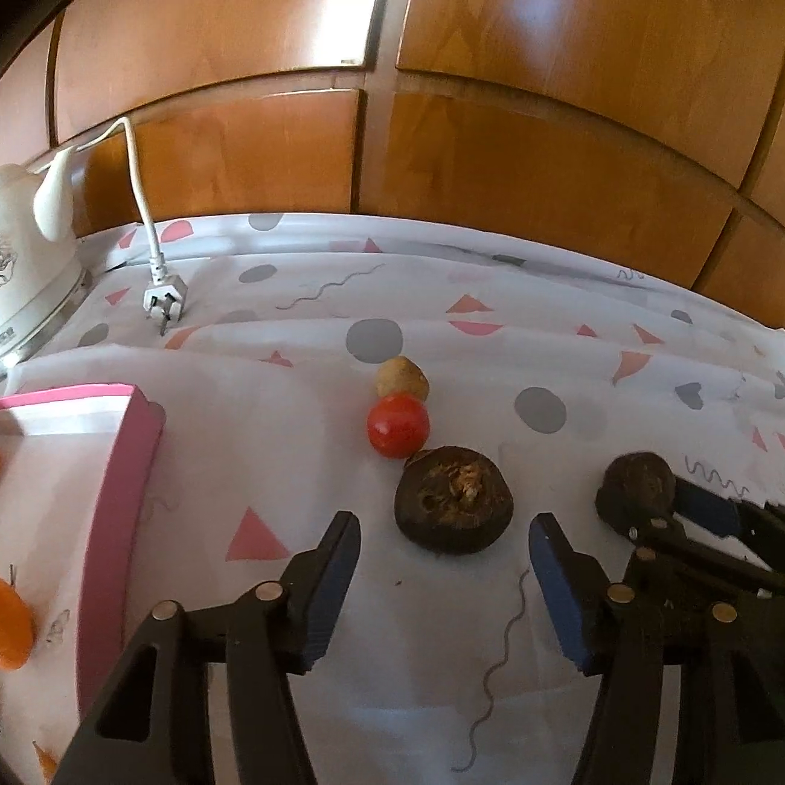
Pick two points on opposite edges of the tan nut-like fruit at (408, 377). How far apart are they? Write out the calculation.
Physical size ≈ 2.5 cm
Opposite edges: (376, 374), (427, 380)
Size in pixels = sqrt((427 - 376)^2 + (380 - 374)^2) = 51 px
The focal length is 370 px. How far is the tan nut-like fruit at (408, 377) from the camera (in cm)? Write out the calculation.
Depth = focal length * physical size / size in pixels = 370 * 2.5 / 51 = 18.1 cm
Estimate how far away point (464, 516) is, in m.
0.133
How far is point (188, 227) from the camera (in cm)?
23.1
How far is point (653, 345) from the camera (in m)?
0.272
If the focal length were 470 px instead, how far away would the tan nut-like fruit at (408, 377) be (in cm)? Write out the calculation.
Depth = focal length * physical size / size in pixels = 470 * 2.5 / 51 = 23.0 cm
